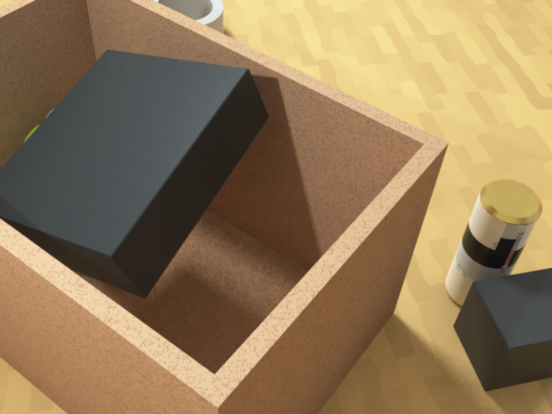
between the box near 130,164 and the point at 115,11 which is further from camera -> The point at 115,11.
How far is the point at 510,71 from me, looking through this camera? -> 93.2 centimetres.
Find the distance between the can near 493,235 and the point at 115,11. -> 39.2 centimetres.
